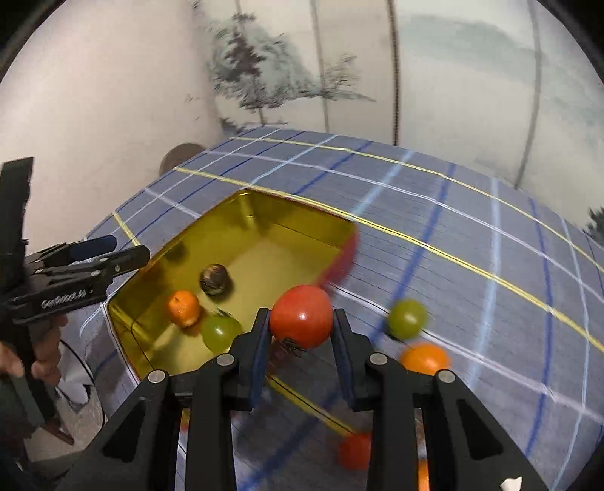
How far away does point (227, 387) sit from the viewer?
0.066 m

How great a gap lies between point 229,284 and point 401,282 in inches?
7.32

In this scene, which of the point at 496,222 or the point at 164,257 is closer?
the point at 164,257

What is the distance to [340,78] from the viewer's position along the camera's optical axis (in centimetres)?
80.7

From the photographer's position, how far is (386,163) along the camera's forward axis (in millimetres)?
413

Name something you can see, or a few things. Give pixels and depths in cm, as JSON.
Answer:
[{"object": "red fruit", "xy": [354, 451], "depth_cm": 10.7}, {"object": "dark brown fruit", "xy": [213, 278], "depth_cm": 23.3}, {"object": "gold tin tray", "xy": [158, 264], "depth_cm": 23.6}, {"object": "green fruit", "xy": [220, 331], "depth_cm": 17.7}, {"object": "red tomato", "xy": [302, 316], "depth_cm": 10.0}, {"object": "orange fruit", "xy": [425, 358], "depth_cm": 14.0}]

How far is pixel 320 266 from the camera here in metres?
0.253

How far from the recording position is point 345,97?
0.856 m

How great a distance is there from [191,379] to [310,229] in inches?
8.80

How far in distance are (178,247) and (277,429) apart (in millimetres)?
222

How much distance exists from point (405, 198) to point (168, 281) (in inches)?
13.98

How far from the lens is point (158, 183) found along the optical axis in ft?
1.676

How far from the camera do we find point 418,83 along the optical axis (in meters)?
0.535

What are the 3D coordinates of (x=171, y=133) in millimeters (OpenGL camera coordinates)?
(-963, 924, -1362)

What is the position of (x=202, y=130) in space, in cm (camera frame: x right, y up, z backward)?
(-78.1, 100.7, -153.7)

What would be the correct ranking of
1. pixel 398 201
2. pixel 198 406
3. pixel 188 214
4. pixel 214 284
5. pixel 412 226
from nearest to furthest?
pixel 198 406 → pixel 214 284 → pixel 412 226 → pixel 398 201 → pixel 188 214

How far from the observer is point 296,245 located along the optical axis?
0.279 m

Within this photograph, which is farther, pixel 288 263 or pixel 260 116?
pixel 260 116
